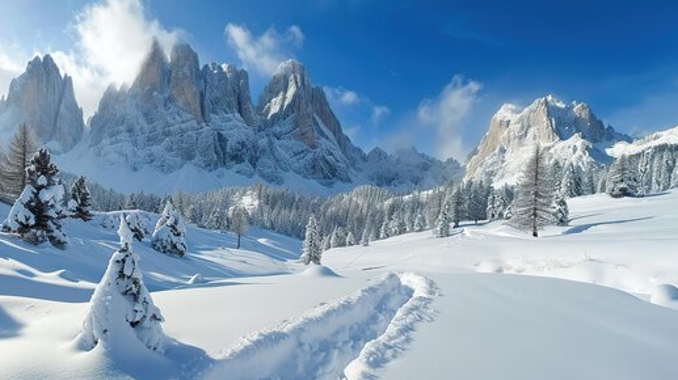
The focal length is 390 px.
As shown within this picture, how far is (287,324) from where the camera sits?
8965 millimetres

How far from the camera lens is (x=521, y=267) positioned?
966 inches

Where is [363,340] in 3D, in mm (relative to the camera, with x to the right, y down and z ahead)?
(596, 3687, 9395)

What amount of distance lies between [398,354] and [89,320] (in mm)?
5505

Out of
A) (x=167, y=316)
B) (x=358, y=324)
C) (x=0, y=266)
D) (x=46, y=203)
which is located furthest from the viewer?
(x=46, y=203)

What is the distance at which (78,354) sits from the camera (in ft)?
17.8

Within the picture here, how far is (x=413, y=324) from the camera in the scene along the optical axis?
9894 millimetres

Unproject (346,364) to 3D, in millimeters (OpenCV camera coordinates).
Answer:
(155, 3697, 8042)

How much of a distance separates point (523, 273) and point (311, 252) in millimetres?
33966

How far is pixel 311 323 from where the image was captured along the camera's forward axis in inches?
368

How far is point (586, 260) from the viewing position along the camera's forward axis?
786 inches

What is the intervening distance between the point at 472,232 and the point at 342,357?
135 ft

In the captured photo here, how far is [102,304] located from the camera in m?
5.70

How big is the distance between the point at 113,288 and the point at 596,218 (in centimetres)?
4691

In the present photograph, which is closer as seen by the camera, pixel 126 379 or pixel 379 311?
pixel 126 379

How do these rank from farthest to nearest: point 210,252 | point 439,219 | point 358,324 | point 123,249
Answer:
point 439,219 → point 210,252 → point 358,324 → point 123,249

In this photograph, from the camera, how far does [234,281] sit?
17695mm

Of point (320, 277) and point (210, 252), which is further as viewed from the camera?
point (210, 252)

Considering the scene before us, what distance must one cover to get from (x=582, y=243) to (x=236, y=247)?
195 feet

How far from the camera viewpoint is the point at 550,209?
41.4 metres

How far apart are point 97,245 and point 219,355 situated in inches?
977

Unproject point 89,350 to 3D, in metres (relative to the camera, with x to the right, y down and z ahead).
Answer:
(-3.85, 2.48, 5.64)

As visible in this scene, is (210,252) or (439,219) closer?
(210,252)
